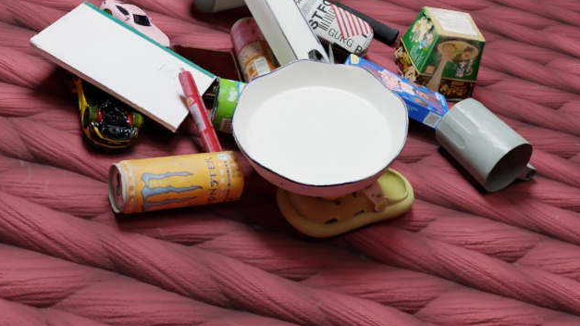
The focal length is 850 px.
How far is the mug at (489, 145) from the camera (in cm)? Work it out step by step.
Opposite edges: (452, 105), (525, 179)
Actual size ~ 14.1 cm
Apparent size = sqrt((525 - 452)**2 + (179 - 105)**2) = 104 px
Distance from the camera = focal length * actual size / apparent size = 850 * 14.1 / 104 = 115.2 cm
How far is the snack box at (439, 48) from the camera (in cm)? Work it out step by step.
Opposite edges: (399, 41), (476, 80)
Actual size ~ 13.3 cm
Apparent size = sqrt((476 - 399)**2 + (80 - 41)**2) = 86 px
Distance from the camera = focal length * actual size / apparent size = 850 * 13.3 / 86 = 131.5 cm
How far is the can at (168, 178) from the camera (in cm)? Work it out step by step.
Opposite edges: (108, 188), (245, 174)
Actual size ~ 15.5 cm
Apparent size = sqrt((245 - 108)**2 + (188 - 174)**2) = 138 px
Distance from the camera = focal length * actual size / apparent size = 850 * 15.5 / 138 = 95.5 cm
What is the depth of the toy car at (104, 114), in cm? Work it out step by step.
Opposite edges: (72, 78), (144, 120)
Actual size ~ 10.3 cm
Apparent size = sqrt((144 - 72)**2 + (120 - 78)**2) = 83 px
Distance from the camera = focal length * actual size / apparent size = 850 * 10.3 / 83 = 105.5 cm
